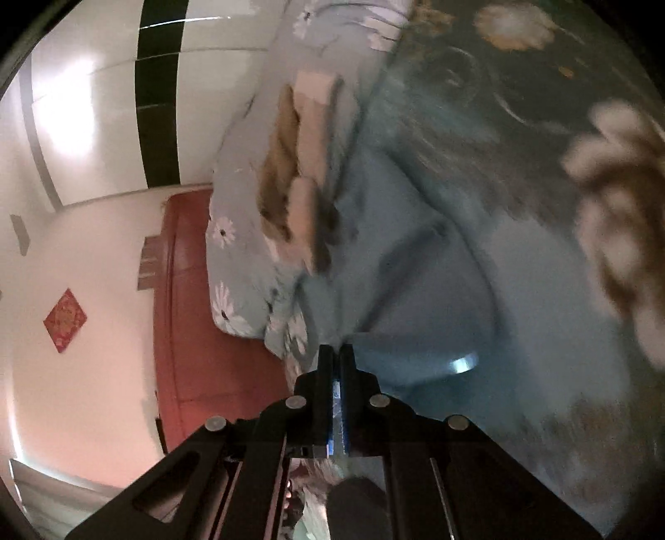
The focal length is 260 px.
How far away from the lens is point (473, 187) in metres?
0.185

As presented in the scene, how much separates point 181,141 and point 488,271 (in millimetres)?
1650

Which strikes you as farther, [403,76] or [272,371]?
[272,371]

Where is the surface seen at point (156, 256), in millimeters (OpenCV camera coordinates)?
(-975, -171, 1172)

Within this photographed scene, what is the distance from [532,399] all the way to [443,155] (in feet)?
0.768

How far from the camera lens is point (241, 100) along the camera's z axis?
1.013 meters

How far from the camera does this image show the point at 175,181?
1.462 m

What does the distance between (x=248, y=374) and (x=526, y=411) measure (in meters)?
0.987

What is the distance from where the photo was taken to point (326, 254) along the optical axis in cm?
45.5

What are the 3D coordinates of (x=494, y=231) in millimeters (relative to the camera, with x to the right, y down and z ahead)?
(133, -46, 173)

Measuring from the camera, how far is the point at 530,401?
0.466ft

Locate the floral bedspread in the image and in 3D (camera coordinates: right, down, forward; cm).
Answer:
[519,125], at (14.4, -12.4, 12.4)

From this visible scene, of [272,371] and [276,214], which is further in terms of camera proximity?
[272,371]

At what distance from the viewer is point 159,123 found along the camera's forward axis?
1074 mm

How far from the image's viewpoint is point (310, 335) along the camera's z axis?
0.657 metres

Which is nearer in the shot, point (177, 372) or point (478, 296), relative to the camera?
point (478, 296)

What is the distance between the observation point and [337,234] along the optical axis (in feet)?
1.398

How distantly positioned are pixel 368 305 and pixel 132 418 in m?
1.265
